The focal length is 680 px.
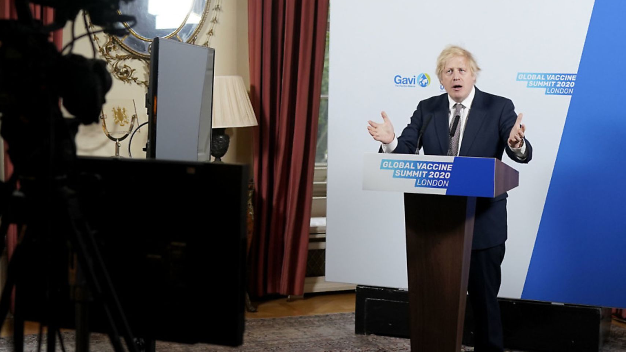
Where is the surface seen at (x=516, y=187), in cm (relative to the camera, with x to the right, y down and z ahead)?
(97, 6, 325)

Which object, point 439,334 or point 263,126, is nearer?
point 439,334

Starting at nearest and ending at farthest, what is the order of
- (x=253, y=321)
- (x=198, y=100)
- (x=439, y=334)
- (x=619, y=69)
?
1. (x=198, y=100)
2. (x=439, y=334)
3. (x=619, y=69)
4. (x=253, y=321)

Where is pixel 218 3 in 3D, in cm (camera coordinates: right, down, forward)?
(-60, -110, 433)

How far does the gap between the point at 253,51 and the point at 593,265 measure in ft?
7.69

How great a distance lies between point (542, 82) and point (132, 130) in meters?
2.37

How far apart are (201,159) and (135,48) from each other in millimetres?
2250

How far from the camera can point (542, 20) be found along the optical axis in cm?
317

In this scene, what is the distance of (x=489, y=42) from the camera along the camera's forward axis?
3237 mm

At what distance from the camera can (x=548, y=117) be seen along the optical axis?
3.19 meters

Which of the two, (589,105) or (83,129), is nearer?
(589,105)

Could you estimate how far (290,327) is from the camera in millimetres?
3825

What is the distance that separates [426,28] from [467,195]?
1.41 m

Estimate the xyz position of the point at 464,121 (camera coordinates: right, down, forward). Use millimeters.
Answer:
(687, -249, 3092)

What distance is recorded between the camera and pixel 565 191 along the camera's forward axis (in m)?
3.20

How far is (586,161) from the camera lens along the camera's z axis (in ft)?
10.3

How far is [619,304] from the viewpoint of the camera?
10.3 feet

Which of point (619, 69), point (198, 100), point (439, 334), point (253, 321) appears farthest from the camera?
point (253, 321)

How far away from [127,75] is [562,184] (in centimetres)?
257

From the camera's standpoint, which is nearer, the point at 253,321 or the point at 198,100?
the point at 198,100

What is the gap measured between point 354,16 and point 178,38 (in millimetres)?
1311

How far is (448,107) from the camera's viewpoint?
127 inches

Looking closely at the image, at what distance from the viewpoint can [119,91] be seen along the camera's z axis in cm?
417
